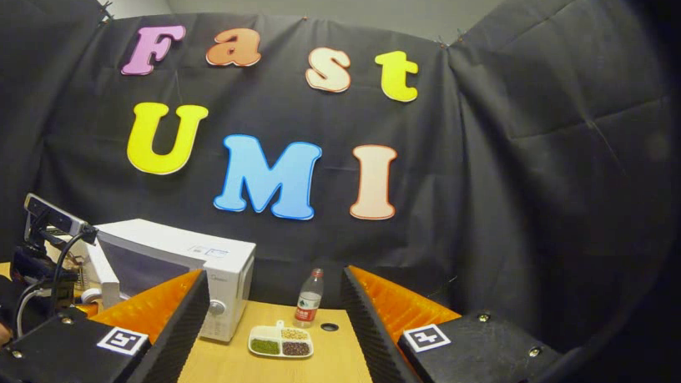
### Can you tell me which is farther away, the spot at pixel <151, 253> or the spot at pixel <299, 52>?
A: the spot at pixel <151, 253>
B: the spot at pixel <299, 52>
B: the spot at pixel <299, 52>

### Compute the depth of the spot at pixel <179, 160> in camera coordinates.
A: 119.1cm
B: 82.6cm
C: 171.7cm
B: 82.6cm

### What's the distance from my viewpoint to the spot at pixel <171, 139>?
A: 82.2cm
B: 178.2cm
A: 82.2cm

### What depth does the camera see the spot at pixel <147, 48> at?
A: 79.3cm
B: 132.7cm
A: 79.3cm

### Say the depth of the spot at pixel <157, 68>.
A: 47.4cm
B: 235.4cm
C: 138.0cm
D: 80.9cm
D: 80.9cm

